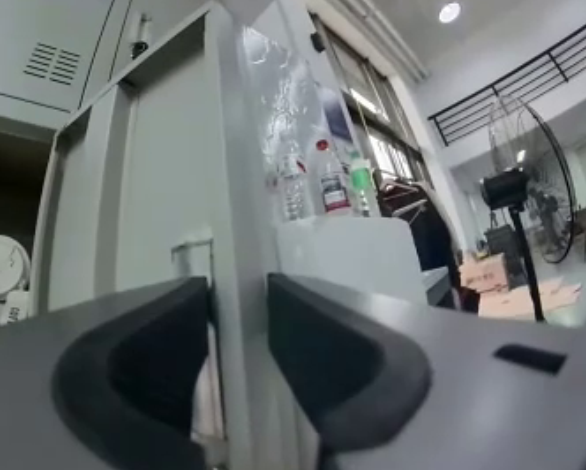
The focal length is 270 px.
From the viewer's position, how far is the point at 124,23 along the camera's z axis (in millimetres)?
290

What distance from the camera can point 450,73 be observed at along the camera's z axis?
5073 mm

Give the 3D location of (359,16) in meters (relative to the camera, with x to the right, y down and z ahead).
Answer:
(1.322, -3.533, 3.541)

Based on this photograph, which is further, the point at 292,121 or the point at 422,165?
the point at 422,165

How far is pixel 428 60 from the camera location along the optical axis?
17.506 ft

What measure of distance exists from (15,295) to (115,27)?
0.428 meters

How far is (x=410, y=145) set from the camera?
429.4cm

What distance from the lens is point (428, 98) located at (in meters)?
5.619

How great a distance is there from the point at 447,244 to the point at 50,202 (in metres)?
2.119

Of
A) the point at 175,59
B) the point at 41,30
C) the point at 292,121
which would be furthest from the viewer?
the point at 292,121

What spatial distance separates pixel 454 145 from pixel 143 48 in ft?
21.765

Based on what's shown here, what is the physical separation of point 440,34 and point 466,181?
3324 millimetres

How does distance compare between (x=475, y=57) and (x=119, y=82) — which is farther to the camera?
(x=475, y=57)

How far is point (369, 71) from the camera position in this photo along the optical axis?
177.21 inches

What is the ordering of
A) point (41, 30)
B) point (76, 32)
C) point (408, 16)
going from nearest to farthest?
point (41, 30), point (76, 32), point (408, 16)

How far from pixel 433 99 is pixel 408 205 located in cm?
527.8

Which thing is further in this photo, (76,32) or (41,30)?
(76,32)

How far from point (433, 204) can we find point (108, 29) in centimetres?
206.3

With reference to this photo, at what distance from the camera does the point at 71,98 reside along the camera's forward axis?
230 mm

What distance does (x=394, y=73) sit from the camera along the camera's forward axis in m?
4.988

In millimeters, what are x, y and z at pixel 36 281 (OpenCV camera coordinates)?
(-236, 65, 193)

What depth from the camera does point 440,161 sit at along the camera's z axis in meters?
4.930

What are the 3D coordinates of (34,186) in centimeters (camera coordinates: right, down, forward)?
(-52.5, -6.1, 39.1)
